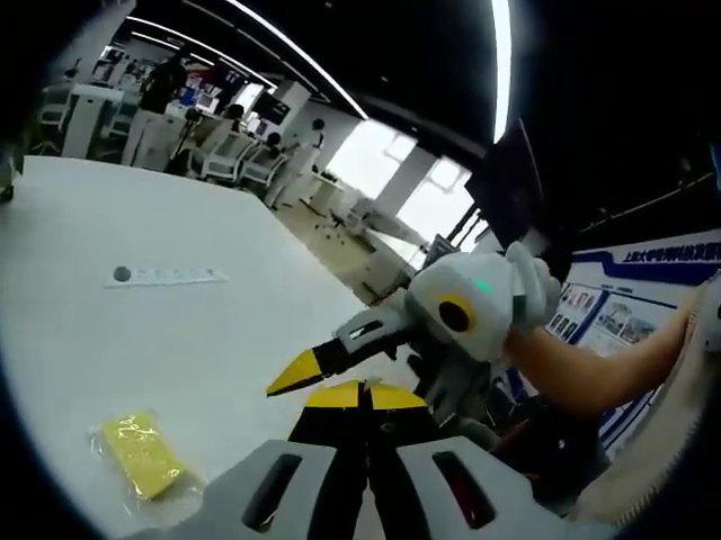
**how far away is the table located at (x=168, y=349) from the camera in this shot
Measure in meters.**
0.25 m

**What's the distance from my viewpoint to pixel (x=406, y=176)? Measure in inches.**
189 in

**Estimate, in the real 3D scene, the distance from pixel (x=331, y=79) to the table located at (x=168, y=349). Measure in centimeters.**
501 cm

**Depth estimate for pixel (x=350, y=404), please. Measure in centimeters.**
8 cm

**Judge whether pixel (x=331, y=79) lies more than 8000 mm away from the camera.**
no

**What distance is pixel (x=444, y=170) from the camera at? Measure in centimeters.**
454 cm

